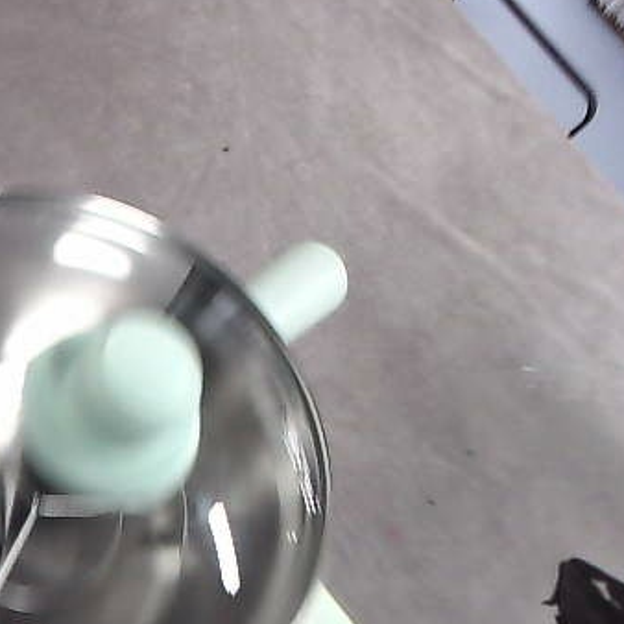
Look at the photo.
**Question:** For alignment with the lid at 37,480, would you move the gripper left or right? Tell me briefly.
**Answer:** Easy: left.

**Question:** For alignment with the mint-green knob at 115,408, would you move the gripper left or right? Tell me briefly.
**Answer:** Easy: left.

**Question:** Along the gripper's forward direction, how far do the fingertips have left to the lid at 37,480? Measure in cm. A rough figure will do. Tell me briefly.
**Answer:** 8cm.

